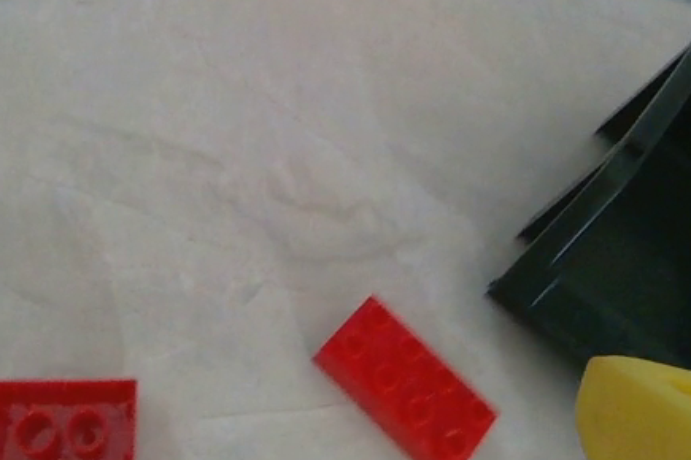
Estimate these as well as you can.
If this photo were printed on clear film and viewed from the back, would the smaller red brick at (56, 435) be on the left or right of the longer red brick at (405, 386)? right
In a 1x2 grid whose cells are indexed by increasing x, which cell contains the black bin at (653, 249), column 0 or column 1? column 1
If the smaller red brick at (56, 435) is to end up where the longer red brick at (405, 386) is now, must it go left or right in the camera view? right
